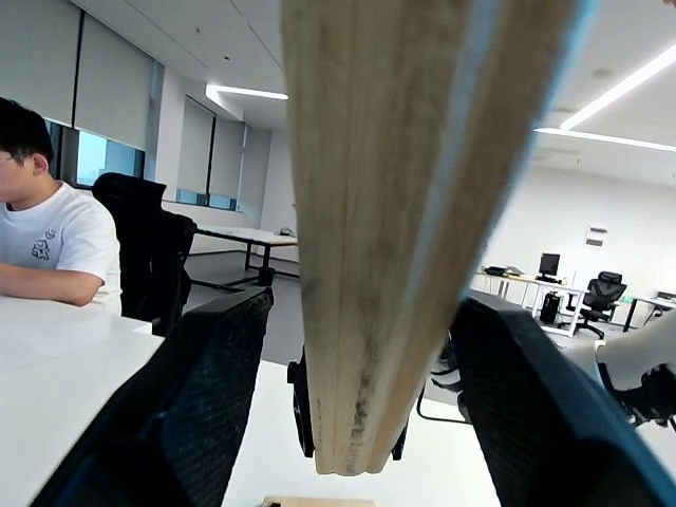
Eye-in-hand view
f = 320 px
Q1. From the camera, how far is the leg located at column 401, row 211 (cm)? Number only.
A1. 6.3

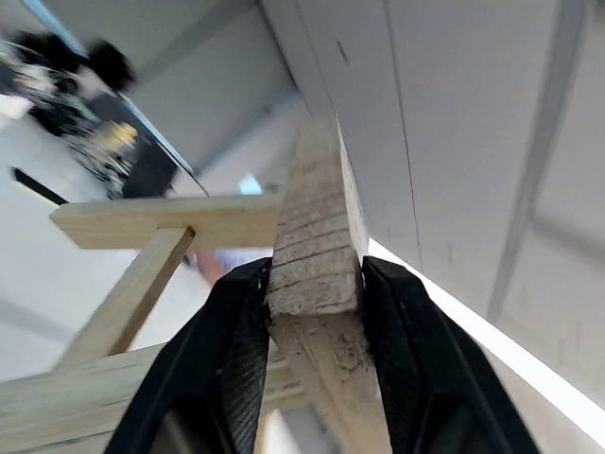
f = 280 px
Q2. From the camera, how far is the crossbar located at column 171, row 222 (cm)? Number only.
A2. 18.6

